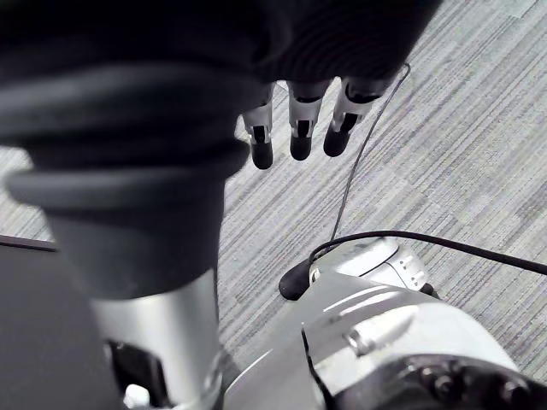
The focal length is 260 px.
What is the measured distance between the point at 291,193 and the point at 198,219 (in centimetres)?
62.1

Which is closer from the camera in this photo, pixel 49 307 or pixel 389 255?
pixel 389 255

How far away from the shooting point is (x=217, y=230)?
0.071 metres

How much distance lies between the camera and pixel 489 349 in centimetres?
8.8

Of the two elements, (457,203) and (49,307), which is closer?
(49,307)

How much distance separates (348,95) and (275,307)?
1.887ft

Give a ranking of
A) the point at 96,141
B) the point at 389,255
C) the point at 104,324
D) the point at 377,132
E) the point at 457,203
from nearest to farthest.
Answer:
the point at 96,141
the point at 104,324
the point at 389,255
the point at 457,203
the point at 377,132

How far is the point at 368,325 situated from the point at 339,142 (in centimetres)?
11.1

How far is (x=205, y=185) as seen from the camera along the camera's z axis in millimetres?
59

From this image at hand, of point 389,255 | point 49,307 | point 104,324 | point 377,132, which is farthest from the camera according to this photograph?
point 377,132

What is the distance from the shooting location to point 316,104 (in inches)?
4.98

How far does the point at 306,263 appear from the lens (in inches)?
24.00

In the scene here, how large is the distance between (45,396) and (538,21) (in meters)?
1.182

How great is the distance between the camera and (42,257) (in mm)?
464

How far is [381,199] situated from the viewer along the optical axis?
0.603 m

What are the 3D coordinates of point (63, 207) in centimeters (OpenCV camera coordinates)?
(-3.9, -0.1, 5.0)

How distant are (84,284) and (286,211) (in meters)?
0.614

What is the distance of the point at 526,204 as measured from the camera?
520 millimetres

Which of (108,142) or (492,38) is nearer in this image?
(108,142)

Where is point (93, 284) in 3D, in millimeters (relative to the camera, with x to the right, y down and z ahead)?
(-41, 17, 62)

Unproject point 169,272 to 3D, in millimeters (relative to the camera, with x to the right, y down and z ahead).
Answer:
(-25, 15, 65)

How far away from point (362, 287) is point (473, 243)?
1.704 feet

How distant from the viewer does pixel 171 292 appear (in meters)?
0.068
